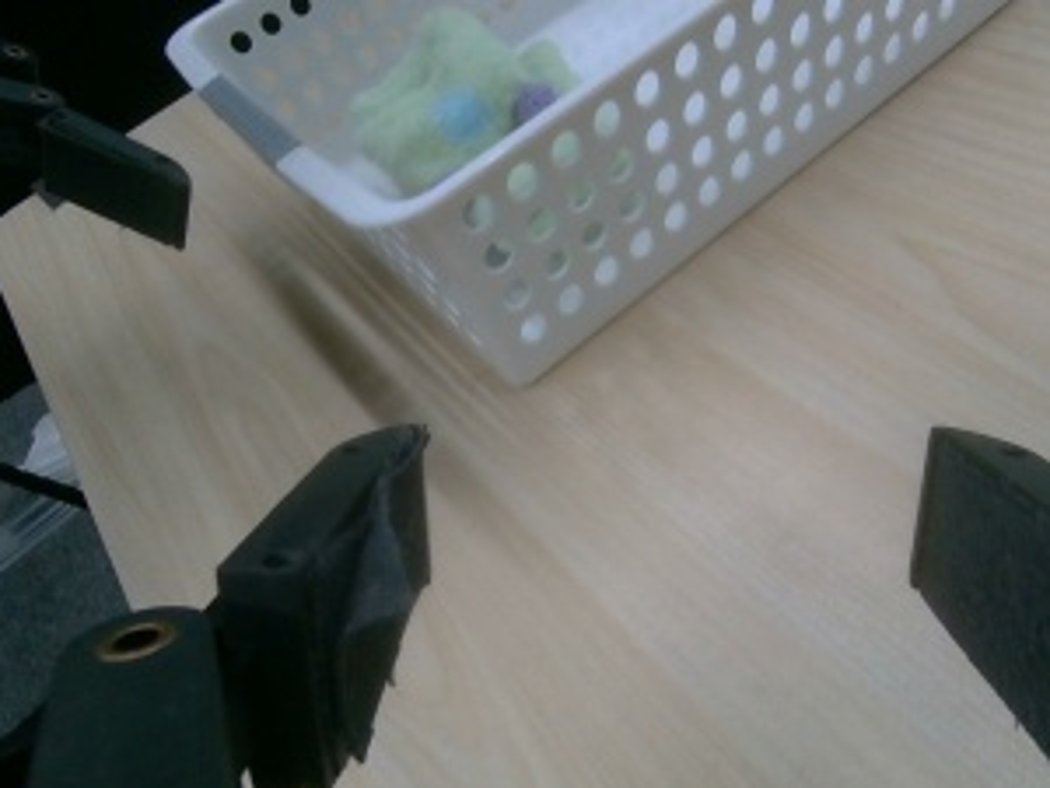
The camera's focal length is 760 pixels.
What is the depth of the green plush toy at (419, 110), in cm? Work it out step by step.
Actual span ≈ 6.8 cm
Edges: (362, 153), (505, 46)
Apparent span = sqrt((505 - 362)^2 + (153 - 46)^2) = 179 px
Depth = focal length * actual span / apparent span = 760 * 6.8 / 179 = 28.9 cm
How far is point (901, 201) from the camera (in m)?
0.249
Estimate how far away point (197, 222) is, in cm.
37.1
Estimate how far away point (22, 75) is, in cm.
21.5
